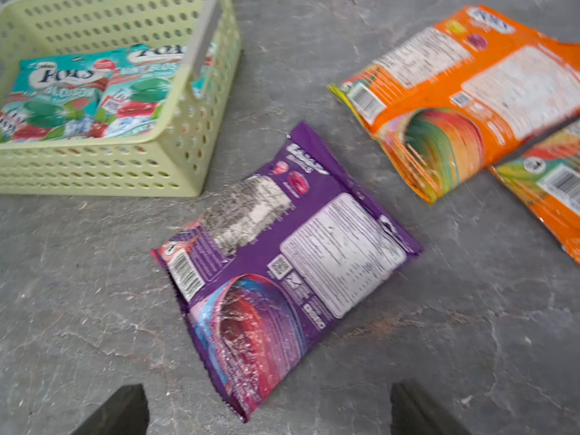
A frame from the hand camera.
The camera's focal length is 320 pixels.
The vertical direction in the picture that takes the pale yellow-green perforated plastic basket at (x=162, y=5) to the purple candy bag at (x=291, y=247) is down.
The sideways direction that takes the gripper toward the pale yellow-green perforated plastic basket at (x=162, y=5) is left.
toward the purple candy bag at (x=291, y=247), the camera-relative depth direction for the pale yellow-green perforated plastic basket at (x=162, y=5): closer
